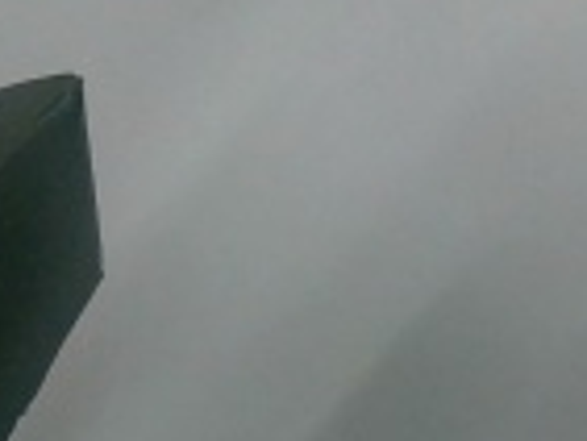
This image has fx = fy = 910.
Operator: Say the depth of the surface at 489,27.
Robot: Approximately 0.159 m
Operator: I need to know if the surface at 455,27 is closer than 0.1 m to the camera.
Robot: No
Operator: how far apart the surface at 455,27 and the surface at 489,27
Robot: Approximately 0.006 m
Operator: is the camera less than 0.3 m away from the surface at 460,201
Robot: Yes
